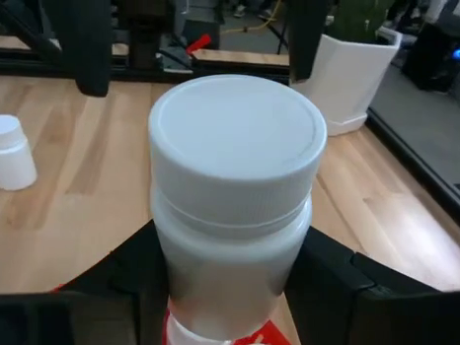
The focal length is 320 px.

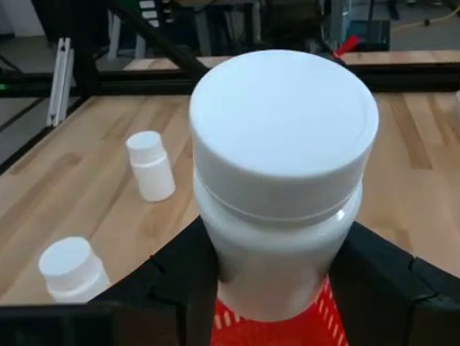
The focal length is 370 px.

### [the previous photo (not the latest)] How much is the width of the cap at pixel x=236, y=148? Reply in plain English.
The span of the cap at pixel x=236, y=148 from edge to edge is 31 mm.

